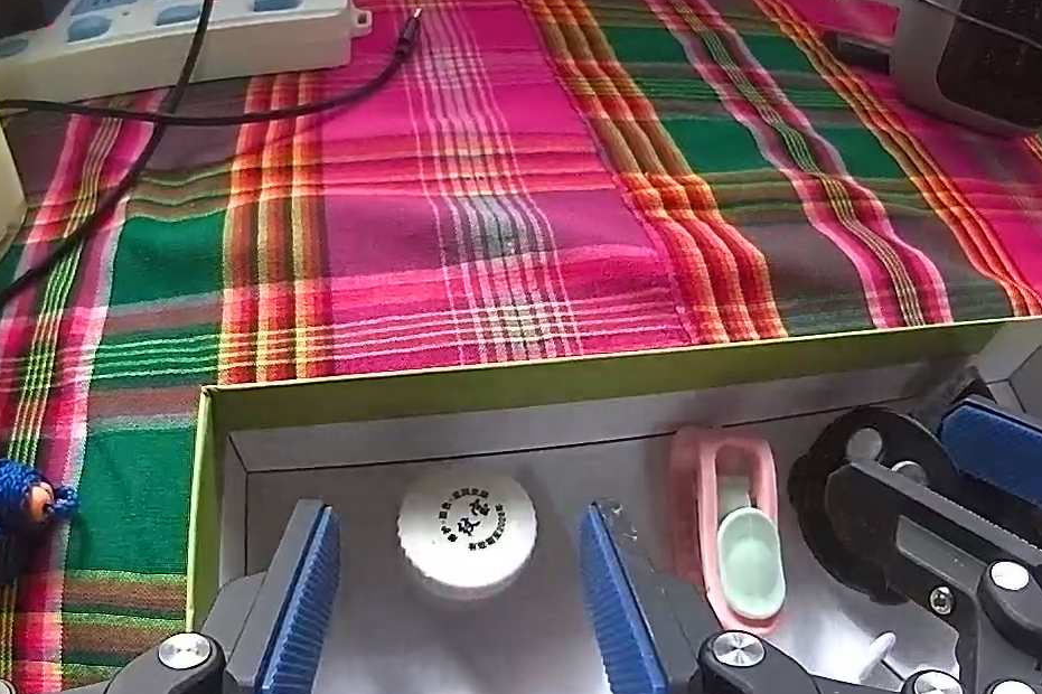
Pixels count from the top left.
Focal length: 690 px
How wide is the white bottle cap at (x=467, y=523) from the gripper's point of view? 2.6 cm
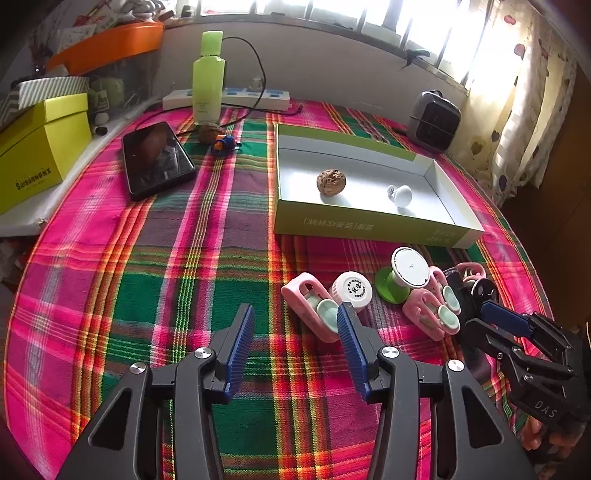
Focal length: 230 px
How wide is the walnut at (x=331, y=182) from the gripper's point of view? 2.8 cm
